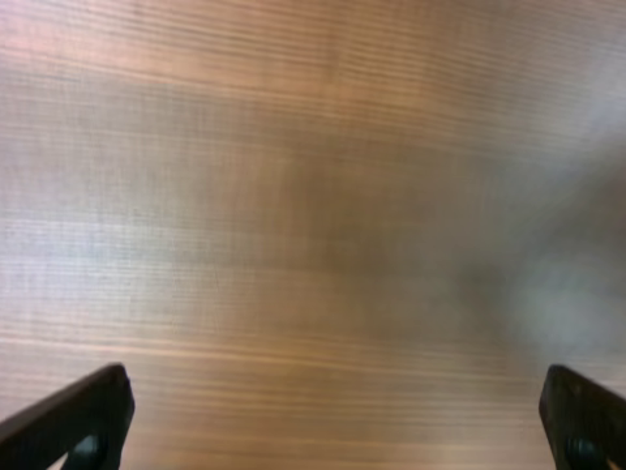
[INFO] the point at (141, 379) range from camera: 9.9 inches
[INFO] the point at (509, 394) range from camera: 11.2 inches
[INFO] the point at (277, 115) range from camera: 7.3 inches
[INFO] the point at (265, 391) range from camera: 10.4 inches
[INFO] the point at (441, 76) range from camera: 7.2 inches
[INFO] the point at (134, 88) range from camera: 7.0 inches
